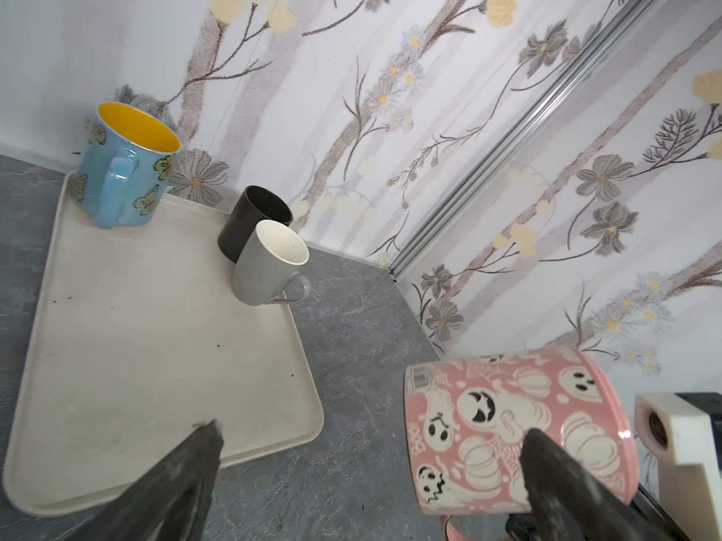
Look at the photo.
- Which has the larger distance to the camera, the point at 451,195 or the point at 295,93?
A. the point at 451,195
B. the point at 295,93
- A
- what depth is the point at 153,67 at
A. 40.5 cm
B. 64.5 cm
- A
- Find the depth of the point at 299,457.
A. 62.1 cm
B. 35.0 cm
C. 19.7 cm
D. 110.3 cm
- B
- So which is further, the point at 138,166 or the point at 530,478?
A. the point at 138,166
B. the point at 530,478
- A
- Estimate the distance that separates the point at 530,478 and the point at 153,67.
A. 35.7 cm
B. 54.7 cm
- B
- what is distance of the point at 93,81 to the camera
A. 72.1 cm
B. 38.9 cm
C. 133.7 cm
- B
